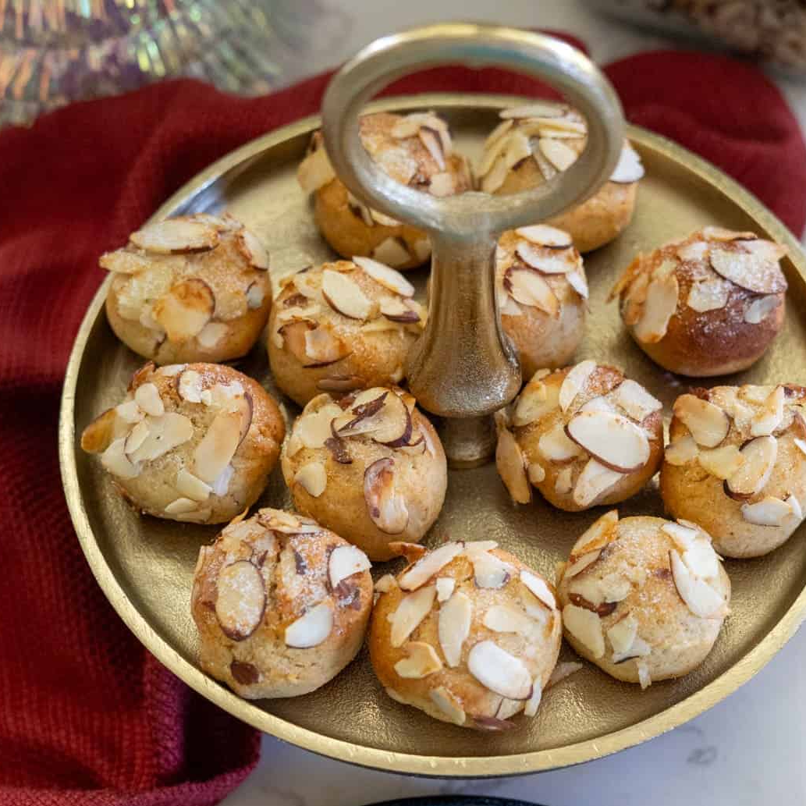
From the camera's point of view, how much farther is the gold serving tray near (474, 493) than the metal ring handle near (470, 52)?
A: 0.095 m B: 0.060 m
A

Work out how far the spot at (624, 231) is from the camera's viewpoint.
A: 0.331 m B: 0.122 m C: 0.201 m D: 0.546 m
D

Now determine: the spot at (176, 490) or the spot at (776, 60), which is farther from the camera?
A: the spot at (176, 490) B: the spot at (776, 60)
B

From this vantage point, how far off is the spot at (460, 613)?
A: 0.464 m B: 0.273 m
A

How long would a straight line from the gold serving tray near (474, 493) to the metal ring handle near (470, 52) be?
A: 0.122 m B: 0.176 m
A

